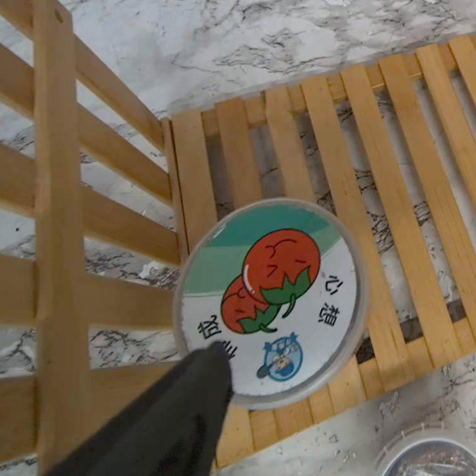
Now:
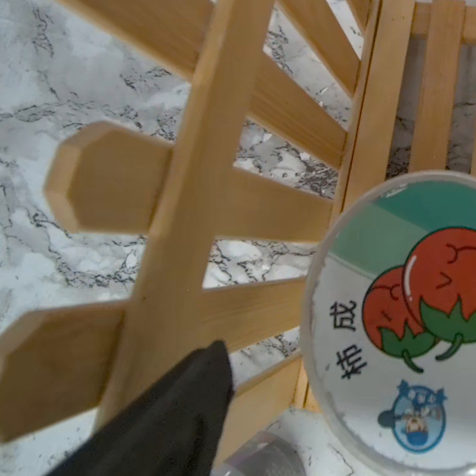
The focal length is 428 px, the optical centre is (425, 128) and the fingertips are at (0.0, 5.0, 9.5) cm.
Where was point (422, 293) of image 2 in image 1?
[260, 284]
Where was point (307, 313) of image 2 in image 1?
[181, 340]
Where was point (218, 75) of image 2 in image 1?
[55, 204]
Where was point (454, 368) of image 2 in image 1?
[296, 316]
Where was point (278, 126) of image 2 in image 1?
[113, 237]
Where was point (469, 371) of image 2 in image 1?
[306, 312]
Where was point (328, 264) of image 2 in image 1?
[186, 301]
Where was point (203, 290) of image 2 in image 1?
[91, 362]
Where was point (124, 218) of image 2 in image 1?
[16, 313]
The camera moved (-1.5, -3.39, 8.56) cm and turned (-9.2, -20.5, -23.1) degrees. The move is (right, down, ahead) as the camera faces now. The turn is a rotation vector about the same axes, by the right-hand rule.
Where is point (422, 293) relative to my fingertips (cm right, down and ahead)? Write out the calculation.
Match in image 1: (260, 284)
Lens distortion: small
Corrected for the turn = (260, 284) rotated by (9.2, 20.5, 23.1) degrees = (391, 163)
Shift in y = 163 - 293 = -130 px
Pixels from centre = 163 - 128 = 35 px
Depth = (focal length * move down - pixels from centre * move ahead) / shift = (428 * (-3.39) - 35 * 8.56) / (-130) = (-1450.92 - 299.6) / (-130) = -1750.52 / (-130) = 13.5 cm
Right of the camera ≈ -0.1 cm
Down from the camera ≈ 4.9 cm
From the fingertips = (right, down, depth) - fingertips = (-0.1, 4.9, 13.5) - (0.0, 5.0, 9.5) = (-0.1, -0.1, 4.0) cm
Between the fingers? no
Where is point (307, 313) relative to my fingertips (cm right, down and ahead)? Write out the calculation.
Match in image 1: (181, 340)
Lens distortion: small
Corrected for the turn = (181, 340) rotated by (9.2, 20.5, 23.1) degrees = (321, 175)
Shift in y = 175 - 313 = -138 px
Pixels from centre = 175 - 128 = 47 px
Depth = (focal length * move down - pixels from centre * move ahead) / shift = (428 * (-3.39) - 47 * 8.56) / (-138) = (-1450.92 - 402.32) / (-138) = -1853.24 / (-138) = 13.4 cm
Right of the camera ≈ -3.7 cm
Down from the camera ≈ 5.4 cm
From the fingertips = (right, down, depth) - fingertips = (-3.7, 5.4, 13.4) - (0.0, 5.0, 9.5) = (-3.7, 0.4, 3.9) cm
Between the fingers? no
